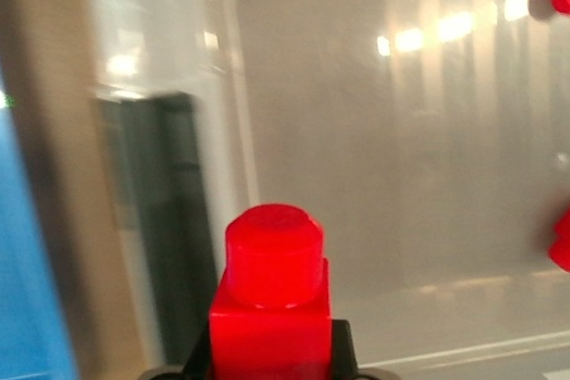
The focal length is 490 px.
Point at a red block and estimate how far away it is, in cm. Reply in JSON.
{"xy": [269, 335], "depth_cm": 12.3}
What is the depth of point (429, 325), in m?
0.405
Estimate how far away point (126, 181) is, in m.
0.182
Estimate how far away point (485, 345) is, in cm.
41.5
